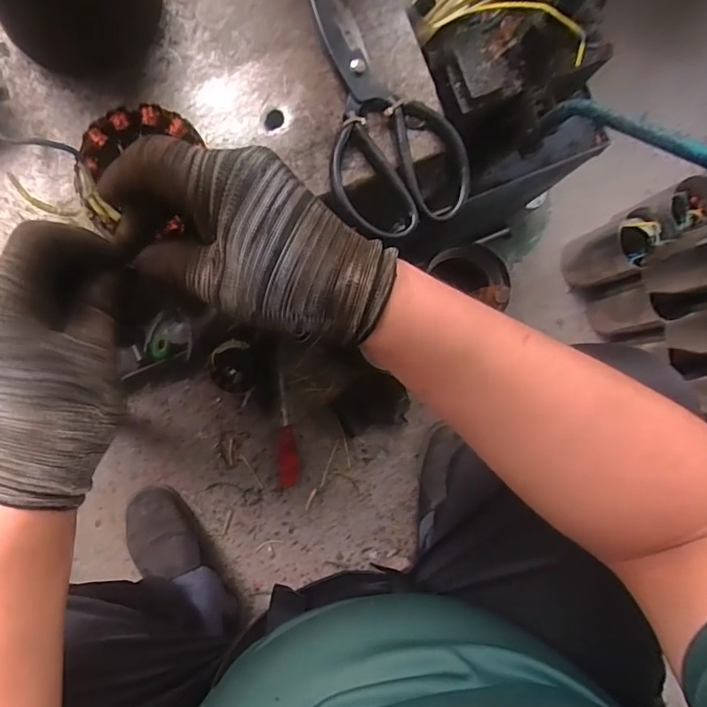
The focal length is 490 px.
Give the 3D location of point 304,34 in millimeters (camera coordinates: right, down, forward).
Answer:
(-39, -224, 381)

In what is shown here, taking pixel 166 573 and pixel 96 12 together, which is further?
pixel 166 573

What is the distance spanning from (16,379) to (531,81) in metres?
0.521

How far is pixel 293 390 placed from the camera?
798mm

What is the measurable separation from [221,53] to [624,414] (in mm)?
352

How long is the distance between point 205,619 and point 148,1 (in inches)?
25.37

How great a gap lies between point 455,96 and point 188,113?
27.0 cm

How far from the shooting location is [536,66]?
0.525 meters

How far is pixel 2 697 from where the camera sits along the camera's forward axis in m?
0.209

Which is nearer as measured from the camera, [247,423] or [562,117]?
[562,117]

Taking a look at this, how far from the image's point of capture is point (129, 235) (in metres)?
0.278

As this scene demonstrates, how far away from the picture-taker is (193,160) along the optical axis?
0.240 meters

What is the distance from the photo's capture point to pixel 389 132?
0.387m

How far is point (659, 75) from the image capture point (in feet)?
3.487

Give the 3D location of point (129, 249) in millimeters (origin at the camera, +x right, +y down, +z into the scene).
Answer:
(-132, -59, 278)

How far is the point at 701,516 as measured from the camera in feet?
0.919

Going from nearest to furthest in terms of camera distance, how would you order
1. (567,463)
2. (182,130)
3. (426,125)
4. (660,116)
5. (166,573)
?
(567,463), (182,130), (426,125), (166,573), (660,116)

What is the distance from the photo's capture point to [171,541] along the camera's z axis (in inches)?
25.99

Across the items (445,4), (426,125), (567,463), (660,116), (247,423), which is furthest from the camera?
(660,116)

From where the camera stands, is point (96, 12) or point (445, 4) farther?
point (445, 4)

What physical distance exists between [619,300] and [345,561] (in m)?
0.620

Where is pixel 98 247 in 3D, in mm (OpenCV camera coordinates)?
(-140, -57, 258)

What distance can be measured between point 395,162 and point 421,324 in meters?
0.169
